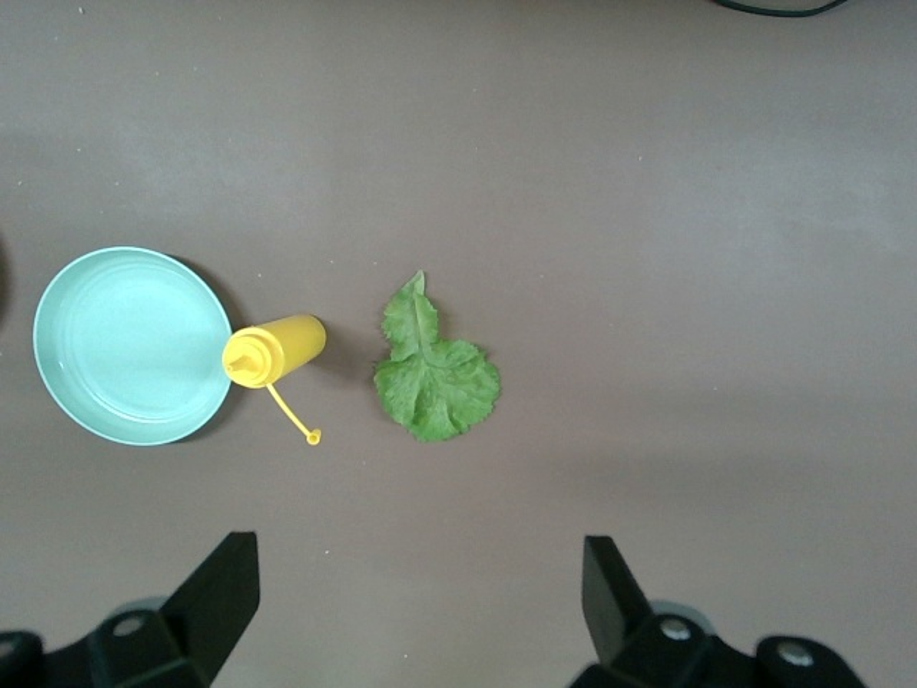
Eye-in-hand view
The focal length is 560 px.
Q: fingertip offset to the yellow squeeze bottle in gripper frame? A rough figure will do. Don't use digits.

left thirteen centimetres, up three centimetres, forward twenty-six centimetres

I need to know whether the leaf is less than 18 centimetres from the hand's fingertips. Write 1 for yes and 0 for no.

0

